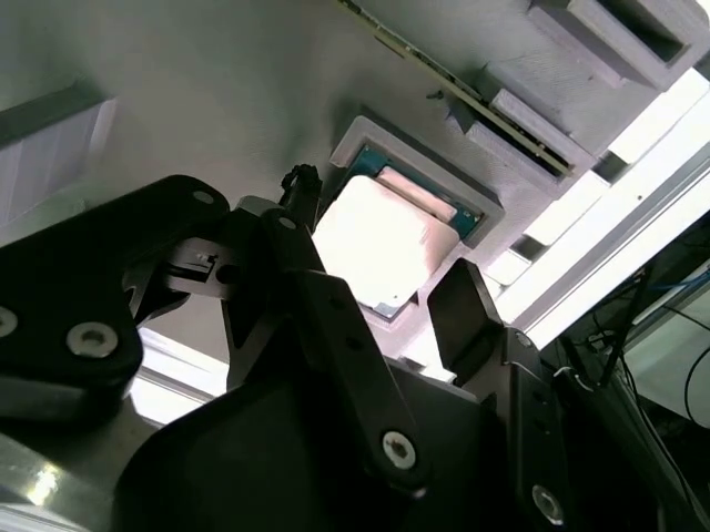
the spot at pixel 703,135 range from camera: 0.144 m.
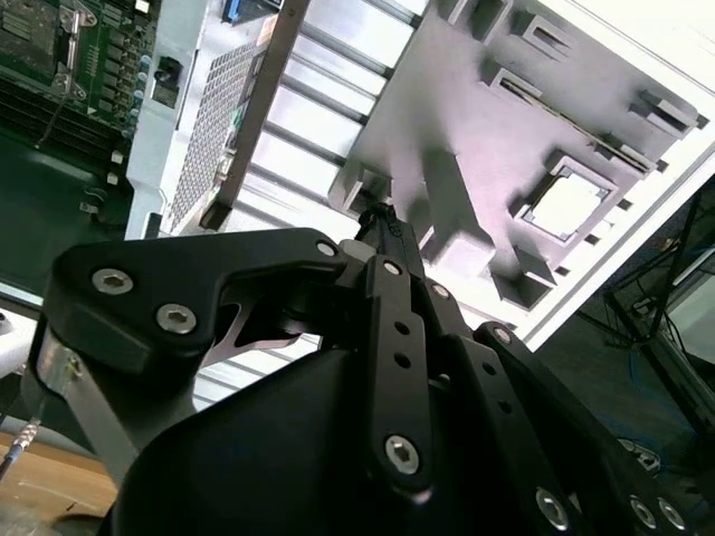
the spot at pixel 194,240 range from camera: 0.095 m.
